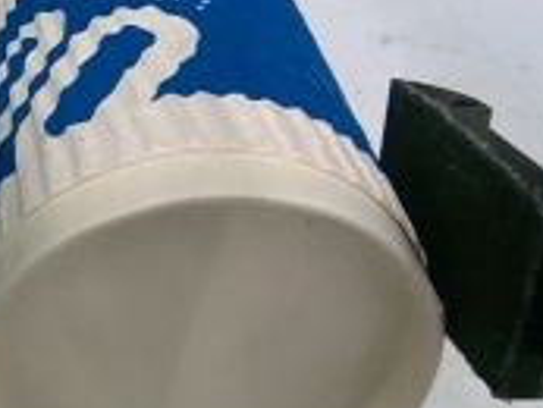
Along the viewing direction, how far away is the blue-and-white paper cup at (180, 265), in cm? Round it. About 7 cm.
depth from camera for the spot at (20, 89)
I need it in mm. About 82 mm.
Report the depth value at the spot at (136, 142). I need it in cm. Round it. About 7 cm.
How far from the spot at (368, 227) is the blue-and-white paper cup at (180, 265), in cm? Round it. About 2 cm.
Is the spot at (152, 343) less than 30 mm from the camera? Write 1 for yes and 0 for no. 0
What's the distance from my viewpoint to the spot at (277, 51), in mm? About 89 mm.
